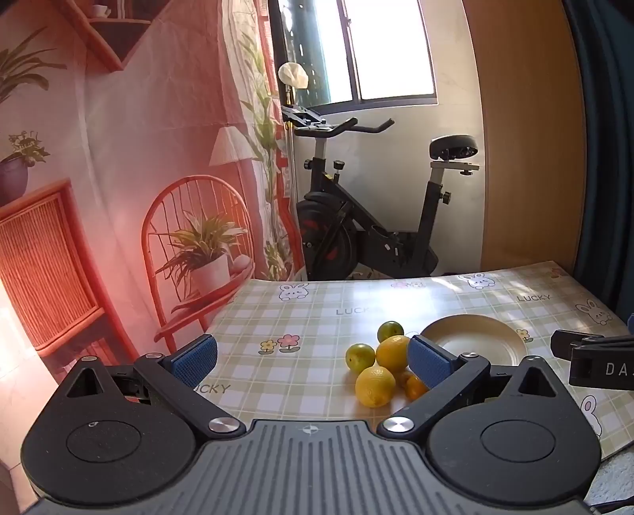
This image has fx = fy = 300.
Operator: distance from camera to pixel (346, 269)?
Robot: 57.0 inches
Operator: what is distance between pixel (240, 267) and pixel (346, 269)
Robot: 27.7 inches
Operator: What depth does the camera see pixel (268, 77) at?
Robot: 39.1 inches
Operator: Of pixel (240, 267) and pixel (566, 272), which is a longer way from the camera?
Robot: pixel (240, 267)
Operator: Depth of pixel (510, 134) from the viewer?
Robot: 22.4 inches
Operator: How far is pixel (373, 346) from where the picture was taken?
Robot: 19.0 inches
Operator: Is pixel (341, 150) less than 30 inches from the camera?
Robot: no
